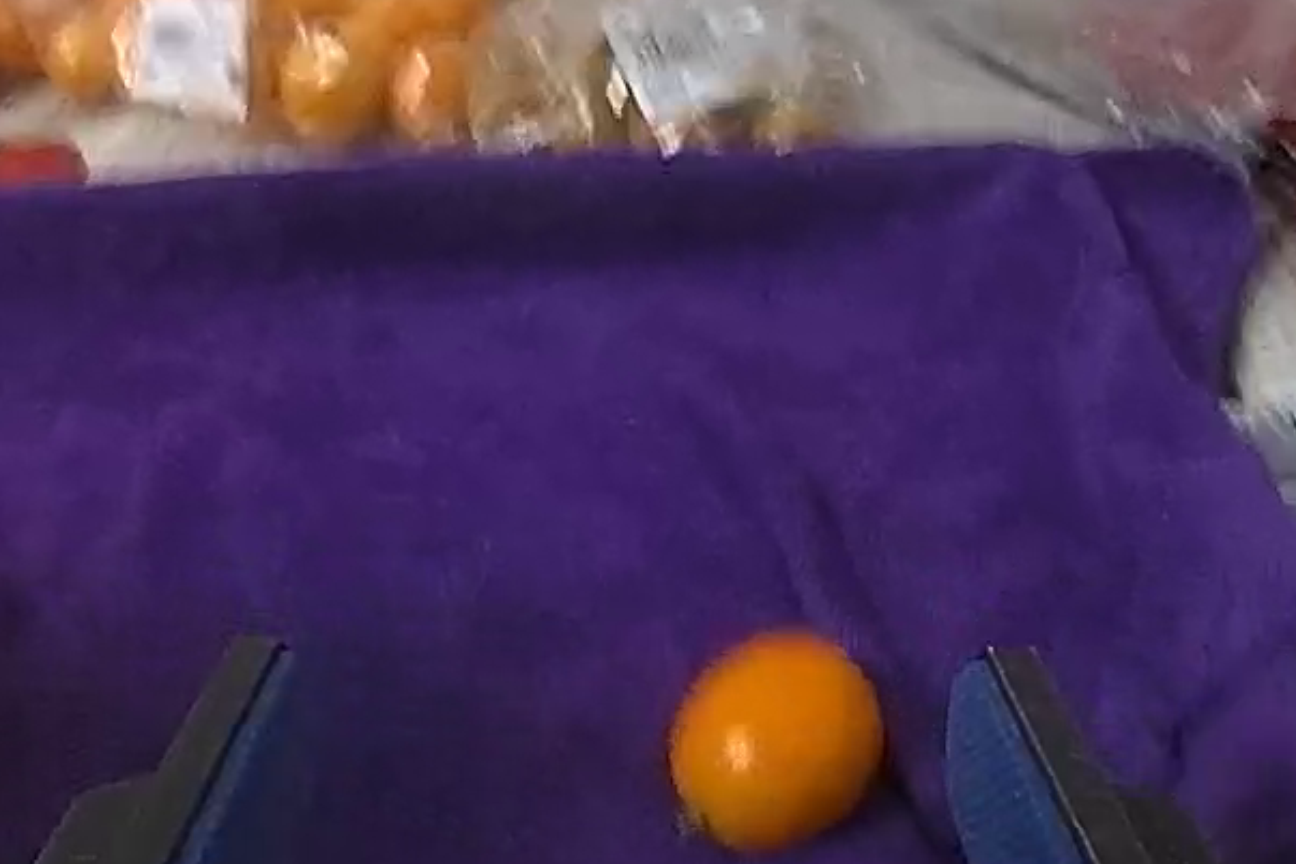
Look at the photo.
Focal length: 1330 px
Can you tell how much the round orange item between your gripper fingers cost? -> No, I can't tell its price from what I see.
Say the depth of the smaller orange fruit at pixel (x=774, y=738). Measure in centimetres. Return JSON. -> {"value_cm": 20.2}
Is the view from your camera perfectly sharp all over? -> No, the image looks somewhat soft and blurry, especially toward the top.
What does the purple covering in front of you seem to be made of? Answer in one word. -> Fabric
